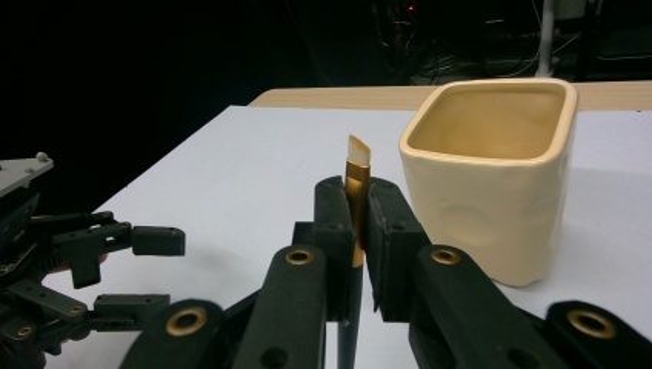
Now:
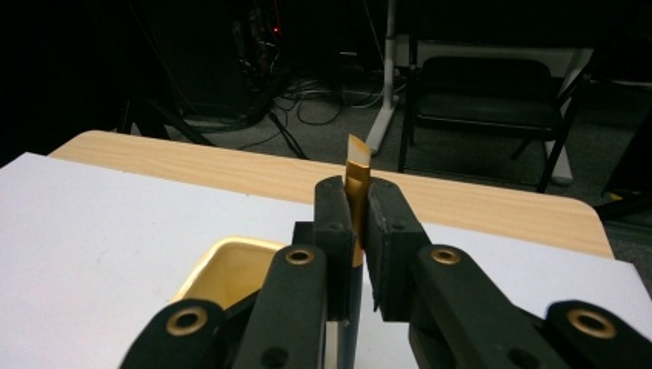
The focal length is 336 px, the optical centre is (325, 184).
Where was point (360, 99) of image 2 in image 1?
[508, 67]
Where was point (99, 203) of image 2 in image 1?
[290, 131]
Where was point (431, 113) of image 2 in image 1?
[619, 52]
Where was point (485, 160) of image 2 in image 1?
out of view
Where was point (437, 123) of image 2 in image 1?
[628, 64]
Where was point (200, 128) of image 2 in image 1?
hidden
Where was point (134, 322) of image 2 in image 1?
hidden
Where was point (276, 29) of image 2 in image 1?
[411, 8]
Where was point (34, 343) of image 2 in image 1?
[263, 217]
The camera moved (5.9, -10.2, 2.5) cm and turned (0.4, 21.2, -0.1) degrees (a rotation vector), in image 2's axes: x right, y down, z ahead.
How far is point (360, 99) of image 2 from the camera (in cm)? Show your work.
Match in image 1: (508, 67)
Lens distortion: small
With the camera's turn undone = (508, 67) rotated by (-0.4, -21.2, 0.1) degrees = (368, 83)
Shift in y = 83 − 99 = -16 px
Pixels from centre = 83 − 184 = -101 px
Depth = (focal length × move down − pixels from centre × move ahead) ÷ shift = (336 × (-10.2) − (-101) × 2.5) ÷ (-16) = (-3427.2 − (-252.5)) ÷ (-16) = -3174.7 ÷ (-16) = 198.4 cm
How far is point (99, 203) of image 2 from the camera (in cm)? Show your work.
Match in image 1: (290, 131)
Lens distortion: small
With the camera's turn undone = (290, 131) rotated by (-0.4, -21.2, 0.1) degrees = (153, 127)
Shift in y = 127 − 203 = -76 px
Pixels from centre = 127 − 184 = -57 px
Depth = (focal length × move down − pixels from centre × move ahead) ÷ shift = (336 × (-10.2) − (-57) × 2.5) ÷ (-76) = (-3427.2 − (-142.5)) ÷ (-76) = -3284.7 ÷ (-76) = 43.2 cm
